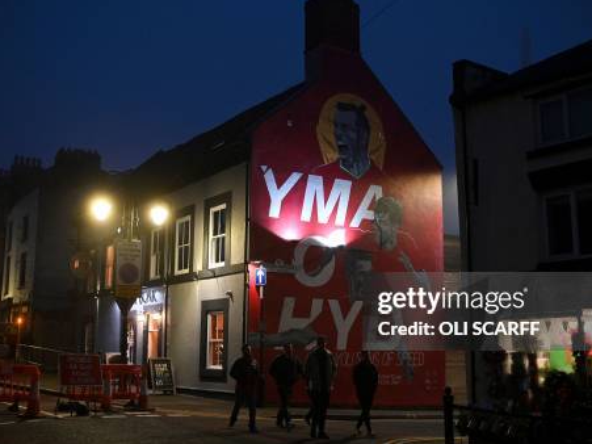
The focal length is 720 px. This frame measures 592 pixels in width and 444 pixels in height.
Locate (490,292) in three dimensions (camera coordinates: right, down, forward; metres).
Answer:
(4.24, 1.53, 15.69)

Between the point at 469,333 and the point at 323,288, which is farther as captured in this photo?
the point at 323,288

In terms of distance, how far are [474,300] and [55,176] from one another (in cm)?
3199

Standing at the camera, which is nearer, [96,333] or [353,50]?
[353,50]

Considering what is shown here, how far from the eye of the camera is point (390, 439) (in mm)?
14196

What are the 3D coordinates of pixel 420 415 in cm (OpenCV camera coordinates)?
(361, 560, 2080)

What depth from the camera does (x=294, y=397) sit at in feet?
75.2

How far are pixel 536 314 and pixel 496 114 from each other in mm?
4596

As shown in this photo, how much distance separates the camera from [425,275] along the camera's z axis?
89.7ft

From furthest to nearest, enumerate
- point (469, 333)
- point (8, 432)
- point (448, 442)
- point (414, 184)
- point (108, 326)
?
point (108, 326), point (414, 184), point (469, 333), point (8, 432), point (448, 442)

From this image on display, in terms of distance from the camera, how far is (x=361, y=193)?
26.3 metres

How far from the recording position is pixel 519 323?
15.0 meters

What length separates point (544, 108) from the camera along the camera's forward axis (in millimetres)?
15576

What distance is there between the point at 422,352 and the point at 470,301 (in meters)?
10.00

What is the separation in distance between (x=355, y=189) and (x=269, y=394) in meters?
8.14

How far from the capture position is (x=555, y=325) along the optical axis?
1439cm

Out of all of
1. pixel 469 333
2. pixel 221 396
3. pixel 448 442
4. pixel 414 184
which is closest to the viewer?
pixel 448 442

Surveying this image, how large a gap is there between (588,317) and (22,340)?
34.9 meters

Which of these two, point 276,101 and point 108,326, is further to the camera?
point 108,326

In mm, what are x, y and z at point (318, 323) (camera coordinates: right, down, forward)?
(751, 3428, 24195)

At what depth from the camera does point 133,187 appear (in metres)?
31.8

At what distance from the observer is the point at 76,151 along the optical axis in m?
43.5

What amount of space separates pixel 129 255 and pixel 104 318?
656 inches
